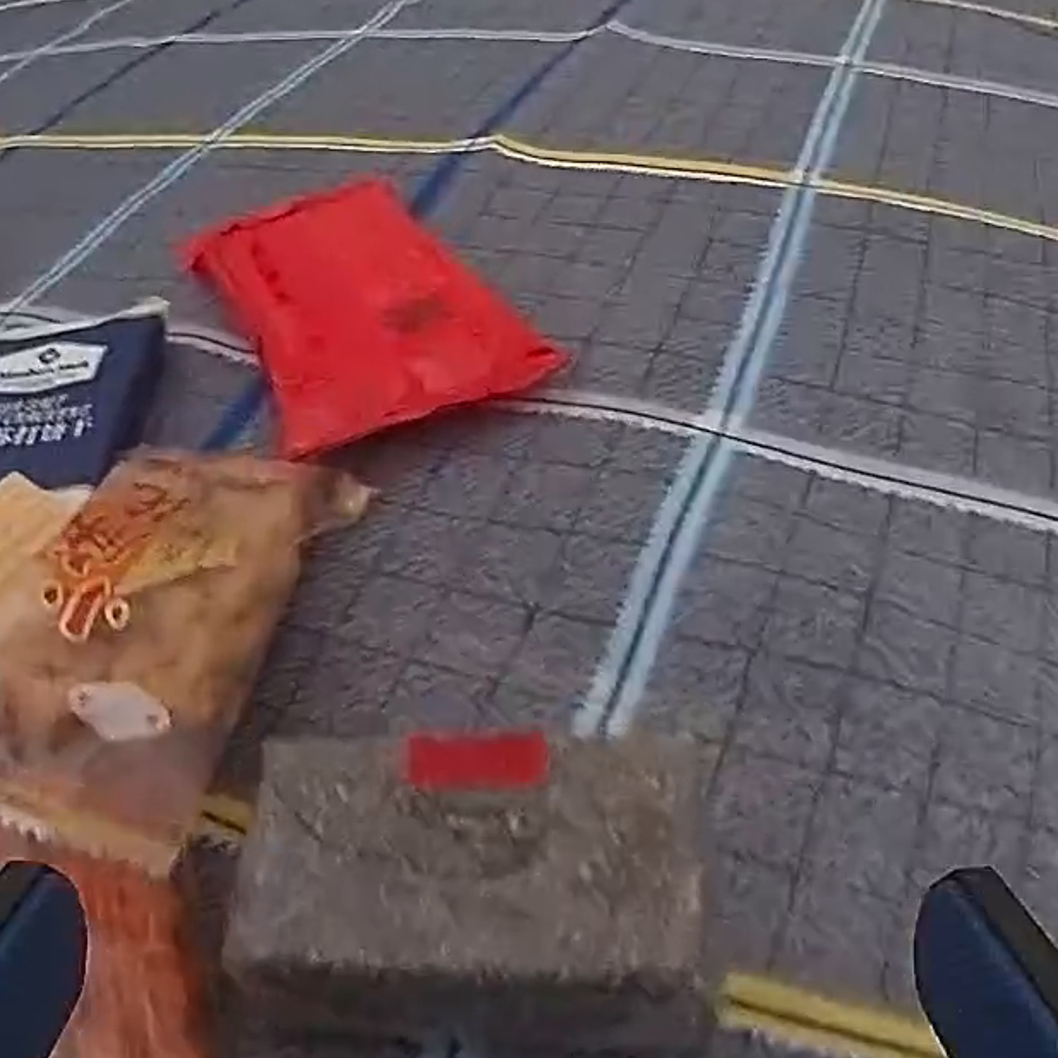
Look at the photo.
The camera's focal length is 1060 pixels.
(1) In comparison to the grey speckled block snack, how is the red packet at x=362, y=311 placed relative to the camera: farther or closer?
A. farther B. closer
Solution: A
(2) Determine whether the red packet must move left or right to become horizontally centred in the image.
A. left B. right
Solution: B
(3) Moving the red packet toward the grey speckled block snack: up or down, as seen in the picture?
A. up B. down
Solution: B
(4) Is the gripper opening of 2cm wide enough to fit around the grey speckled block snack?
A. No B. Yes
Solution: A
